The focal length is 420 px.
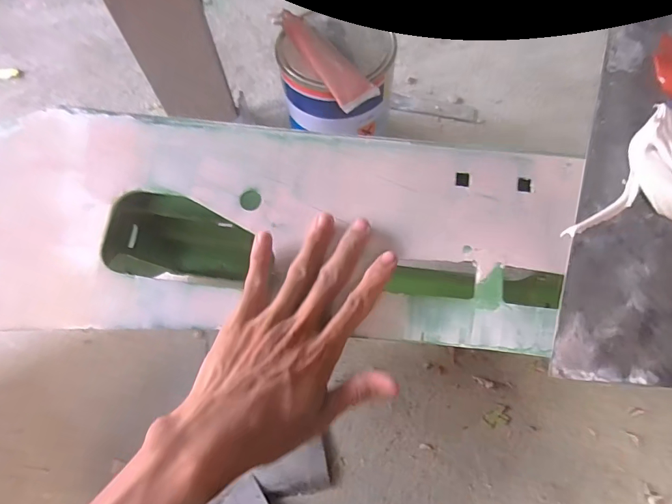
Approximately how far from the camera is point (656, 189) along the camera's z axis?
4.91 inches

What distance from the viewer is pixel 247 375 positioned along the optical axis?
0.28m

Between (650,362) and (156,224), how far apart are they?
53.9 cm

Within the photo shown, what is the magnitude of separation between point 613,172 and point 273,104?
77.4 cm

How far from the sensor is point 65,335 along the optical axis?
62.2 cm

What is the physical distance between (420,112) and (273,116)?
0.28 metres

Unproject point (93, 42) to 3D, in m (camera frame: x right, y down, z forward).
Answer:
(-0.563, -0.488, 0.985)

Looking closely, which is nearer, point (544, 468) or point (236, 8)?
point (544, 468)

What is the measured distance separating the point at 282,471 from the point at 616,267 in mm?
514

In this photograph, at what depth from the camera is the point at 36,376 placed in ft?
1.99

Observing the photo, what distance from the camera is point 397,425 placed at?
1.822 ft

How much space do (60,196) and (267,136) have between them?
182 millimetres

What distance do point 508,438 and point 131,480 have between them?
1.540 feet

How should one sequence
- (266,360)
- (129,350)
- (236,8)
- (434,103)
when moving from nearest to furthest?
(266,360), (129,350), (434,103), (236,8)

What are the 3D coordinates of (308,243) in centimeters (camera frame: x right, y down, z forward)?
(-2.1, -0.6, 32.3)

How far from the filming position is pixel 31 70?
929 mm

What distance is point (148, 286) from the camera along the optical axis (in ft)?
1.11

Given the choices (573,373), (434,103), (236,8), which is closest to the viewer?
(573,373)

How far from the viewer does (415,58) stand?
851 millimetres

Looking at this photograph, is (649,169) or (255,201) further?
(255,201)

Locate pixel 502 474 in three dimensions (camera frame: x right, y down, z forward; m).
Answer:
(0.212, 0.283, 0.529)

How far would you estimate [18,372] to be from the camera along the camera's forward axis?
603 mm

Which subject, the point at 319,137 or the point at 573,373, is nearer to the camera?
the point at 573,373
